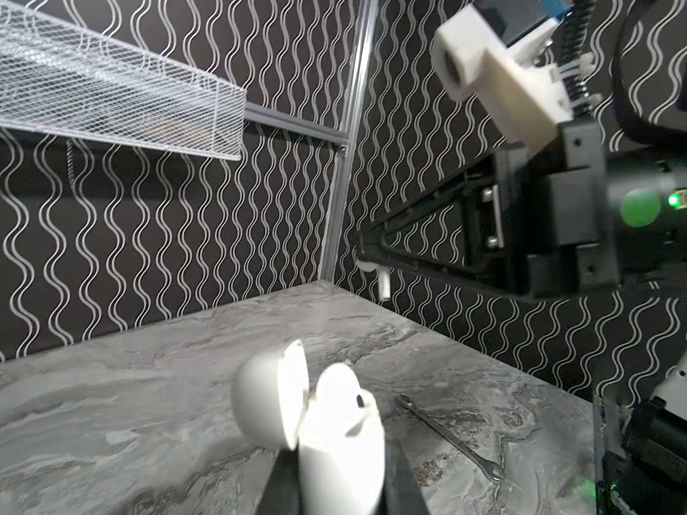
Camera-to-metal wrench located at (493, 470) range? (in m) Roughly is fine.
I'd estimate 0.45 m.

